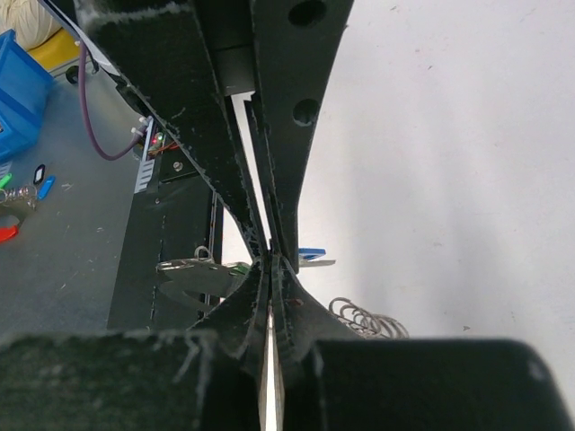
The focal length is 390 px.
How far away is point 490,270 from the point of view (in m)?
0.336

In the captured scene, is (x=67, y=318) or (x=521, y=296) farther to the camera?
(x=67, y=318)

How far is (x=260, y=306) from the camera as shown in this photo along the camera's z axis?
0.311 ft

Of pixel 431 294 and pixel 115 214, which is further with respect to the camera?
pixel 115 214

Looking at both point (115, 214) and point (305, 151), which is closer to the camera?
point (305, 151)

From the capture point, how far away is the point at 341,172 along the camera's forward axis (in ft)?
1.444

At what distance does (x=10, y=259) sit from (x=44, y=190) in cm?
12.4

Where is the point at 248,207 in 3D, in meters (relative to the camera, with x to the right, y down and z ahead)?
(-0.013, -0.003, 0.130)

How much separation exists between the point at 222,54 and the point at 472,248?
324 millimetres

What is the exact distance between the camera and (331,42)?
0.088 meters

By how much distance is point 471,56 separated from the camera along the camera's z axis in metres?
0.452

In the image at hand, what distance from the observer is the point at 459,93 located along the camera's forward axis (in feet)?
1.421

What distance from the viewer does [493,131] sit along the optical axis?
398 mm

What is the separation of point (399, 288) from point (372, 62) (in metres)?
0.303

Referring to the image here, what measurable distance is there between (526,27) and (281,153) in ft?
1.525

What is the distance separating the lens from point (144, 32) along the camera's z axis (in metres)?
0.074

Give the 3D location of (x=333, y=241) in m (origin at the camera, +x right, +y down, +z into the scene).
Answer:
(0.047, 0.027, 0.403)
